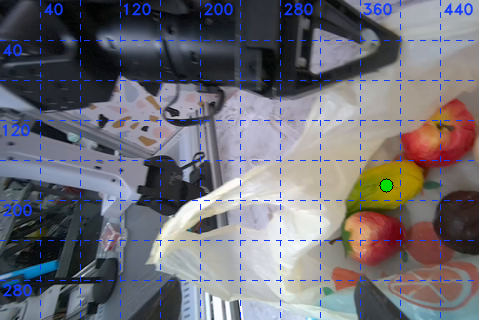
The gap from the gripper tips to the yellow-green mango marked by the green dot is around 20.1 cm.
